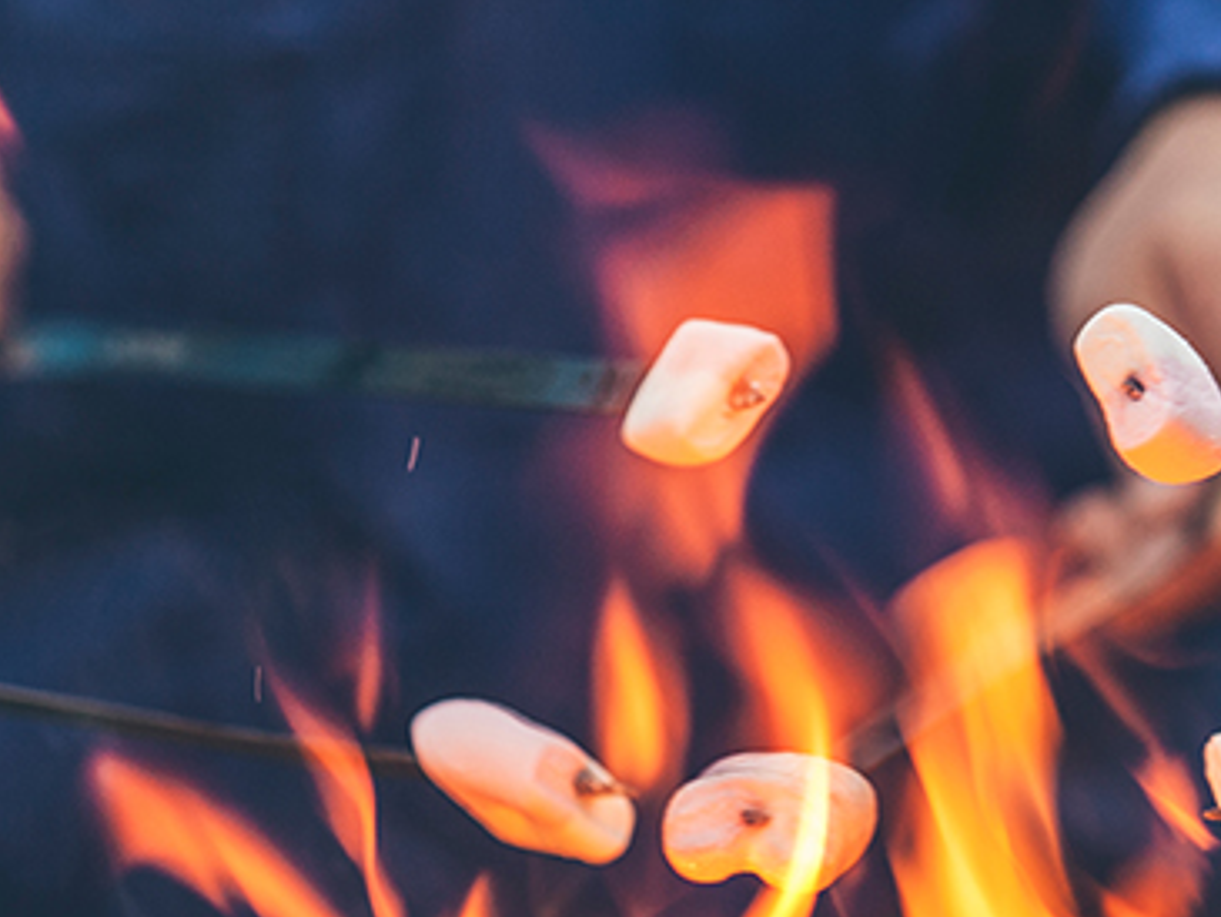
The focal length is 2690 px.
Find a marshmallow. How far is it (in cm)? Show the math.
Pixel: (523, 781)
Opposite edges: (413, 717), (630, 838)
Size in the image = sqrt((630 - 413)**2 + (838 - 717)**2) = 248 px
True size ~ 4.3 cm
Depth = focal length * true size / size in the image = 2690 * 4.3 / 248 = 46.6 cm
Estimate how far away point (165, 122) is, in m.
0.63
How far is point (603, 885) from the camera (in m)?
0.59
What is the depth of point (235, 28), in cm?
62.6
